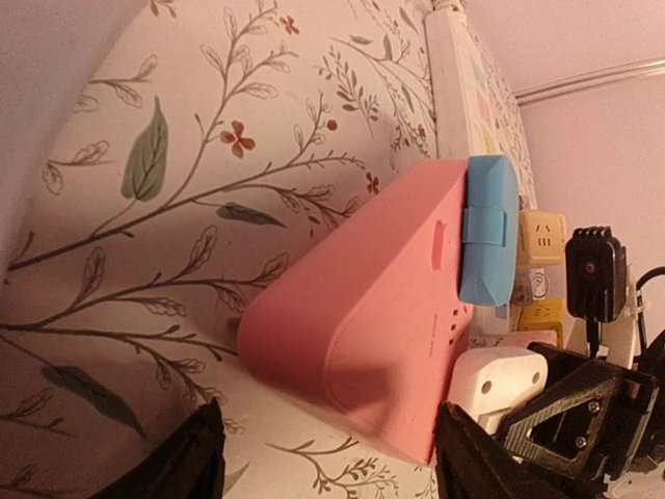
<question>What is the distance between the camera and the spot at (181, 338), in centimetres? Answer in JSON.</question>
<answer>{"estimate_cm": 9.8}</answer>
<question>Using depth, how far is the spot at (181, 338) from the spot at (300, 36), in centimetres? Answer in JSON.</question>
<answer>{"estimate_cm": 14.7}</answer>
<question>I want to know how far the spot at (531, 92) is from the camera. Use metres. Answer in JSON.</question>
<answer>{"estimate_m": 0.695}</answer>
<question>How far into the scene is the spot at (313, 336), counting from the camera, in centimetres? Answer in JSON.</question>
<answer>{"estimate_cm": 7.6}</answer>
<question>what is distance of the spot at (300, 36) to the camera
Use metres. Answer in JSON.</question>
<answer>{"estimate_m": 0.156}</answer>
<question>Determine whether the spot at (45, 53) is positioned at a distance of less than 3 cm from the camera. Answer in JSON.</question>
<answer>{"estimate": false}</answer>
